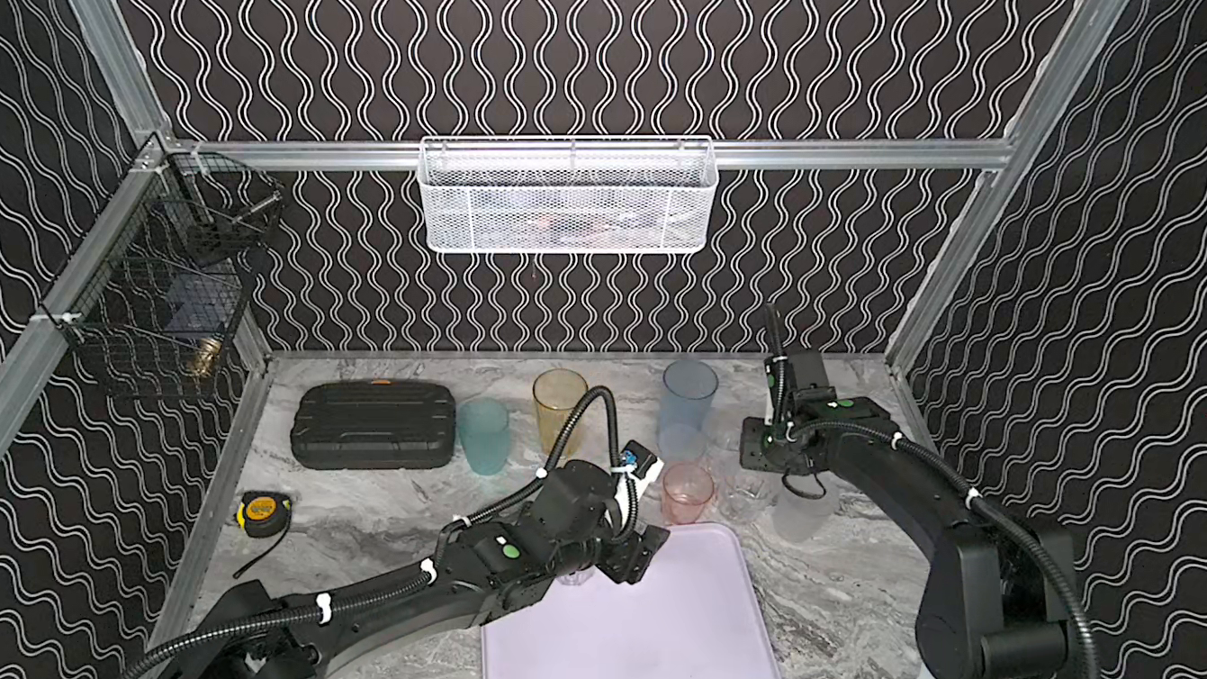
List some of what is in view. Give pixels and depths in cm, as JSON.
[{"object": "white wire mesh basket", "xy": [593, 207], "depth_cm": 62.2}, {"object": "black plastic tool case", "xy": [339, 425], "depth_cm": 104.0}]
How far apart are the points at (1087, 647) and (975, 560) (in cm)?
8.5
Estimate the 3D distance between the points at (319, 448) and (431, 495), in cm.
18.6
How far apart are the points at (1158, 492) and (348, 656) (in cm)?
83.8
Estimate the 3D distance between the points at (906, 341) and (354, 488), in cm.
99.5
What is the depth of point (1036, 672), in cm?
50.2
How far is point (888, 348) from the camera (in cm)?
124.9
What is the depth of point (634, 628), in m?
0.901
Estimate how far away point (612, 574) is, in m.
0.733
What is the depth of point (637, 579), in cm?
73.5
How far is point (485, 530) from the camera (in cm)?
62.2
